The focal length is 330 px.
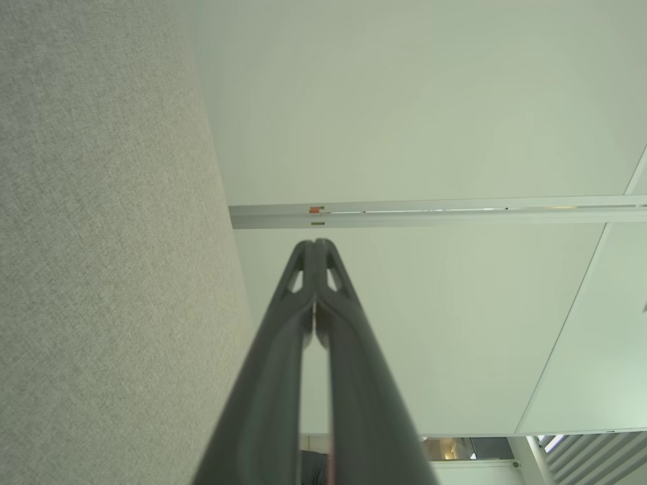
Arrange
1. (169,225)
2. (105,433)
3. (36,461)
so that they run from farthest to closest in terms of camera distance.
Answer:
(169,225) → (105,433) → (36,461)

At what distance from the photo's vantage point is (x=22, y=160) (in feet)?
0.475

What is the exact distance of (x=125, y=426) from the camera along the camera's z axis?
0.737ft

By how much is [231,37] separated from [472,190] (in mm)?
613

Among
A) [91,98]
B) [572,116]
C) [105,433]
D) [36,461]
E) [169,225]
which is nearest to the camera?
[36,461]

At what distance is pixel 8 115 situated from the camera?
0.449ft

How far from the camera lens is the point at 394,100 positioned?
0.675 m

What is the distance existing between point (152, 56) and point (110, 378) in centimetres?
24.6

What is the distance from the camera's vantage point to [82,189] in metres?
0.182

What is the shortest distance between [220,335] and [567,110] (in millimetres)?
786

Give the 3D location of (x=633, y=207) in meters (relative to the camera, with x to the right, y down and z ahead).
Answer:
(0.724, -0.081, 0.780)

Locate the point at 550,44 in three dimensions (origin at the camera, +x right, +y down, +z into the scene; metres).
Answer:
(0.430, -0.375, 0.617)

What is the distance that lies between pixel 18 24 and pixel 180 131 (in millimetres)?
162

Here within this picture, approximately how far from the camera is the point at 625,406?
1.119 metres

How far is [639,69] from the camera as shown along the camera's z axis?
2.096ft

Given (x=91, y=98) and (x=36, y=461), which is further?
(x=91, y=98)

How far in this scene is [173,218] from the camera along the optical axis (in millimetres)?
285

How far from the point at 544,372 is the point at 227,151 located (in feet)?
3.757

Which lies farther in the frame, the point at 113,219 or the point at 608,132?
the point at 608,132

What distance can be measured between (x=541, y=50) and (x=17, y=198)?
2.674ft

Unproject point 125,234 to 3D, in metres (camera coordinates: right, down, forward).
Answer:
(-0.138, -0.005, 0.219)

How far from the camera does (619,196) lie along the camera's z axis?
2.533 ft
